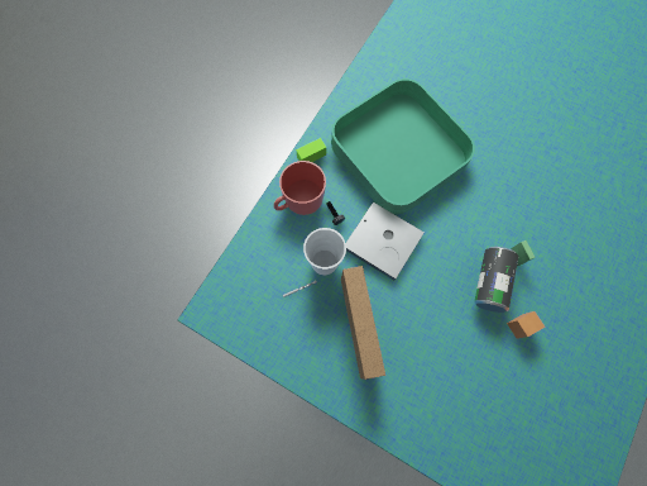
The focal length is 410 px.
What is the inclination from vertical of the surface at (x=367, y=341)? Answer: 90 degrees
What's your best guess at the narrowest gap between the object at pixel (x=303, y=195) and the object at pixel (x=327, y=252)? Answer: 7.2 cm
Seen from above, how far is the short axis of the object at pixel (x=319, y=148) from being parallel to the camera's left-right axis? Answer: 60 degrees
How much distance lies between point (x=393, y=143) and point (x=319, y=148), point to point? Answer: 18.2 cm
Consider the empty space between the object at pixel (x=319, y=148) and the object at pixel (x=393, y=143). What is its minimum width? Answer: 1.9 cm
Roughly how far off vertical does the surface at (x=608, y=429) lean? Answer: 90 degrees
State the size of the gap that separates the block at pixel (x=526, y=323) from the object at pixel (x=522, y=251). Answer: 10.2 cm
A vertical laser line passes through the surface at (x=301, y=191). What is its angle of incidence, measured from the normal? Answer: 0 degrees
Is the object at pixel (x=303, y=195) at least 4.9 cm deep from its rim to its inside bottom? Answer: yes
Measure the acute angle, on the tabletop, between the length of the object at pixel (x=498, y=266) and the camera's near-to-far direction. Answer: 16 degrees
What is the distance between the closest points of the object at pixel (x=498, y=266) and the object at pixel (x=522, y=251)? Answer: 1.0 cm
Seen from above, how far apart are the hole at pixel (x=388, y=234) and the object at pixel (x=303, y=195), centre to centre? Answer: 20.7 cm
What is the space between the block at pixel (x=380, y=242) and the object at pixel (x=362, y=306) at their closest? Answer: 3.4 cm
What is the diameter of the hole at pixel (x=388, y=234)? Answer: 2.3 cm
